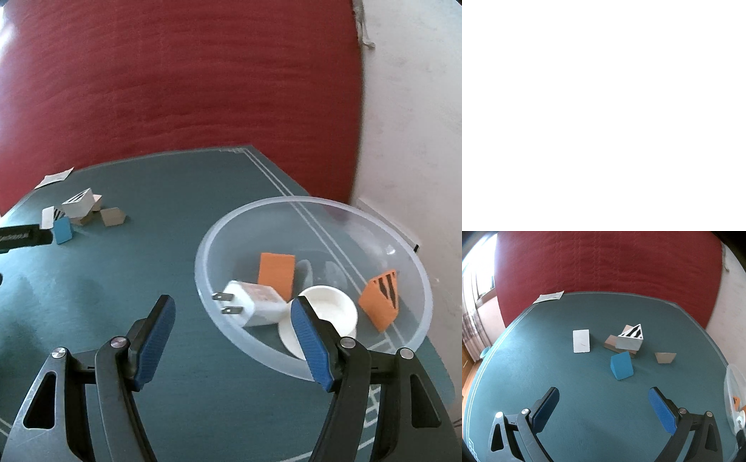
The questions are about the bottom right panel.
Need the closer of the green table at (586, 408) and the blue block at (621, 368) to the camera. The nearer one is the green table.
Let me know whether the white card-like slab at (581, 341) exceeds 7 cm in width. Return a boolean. false
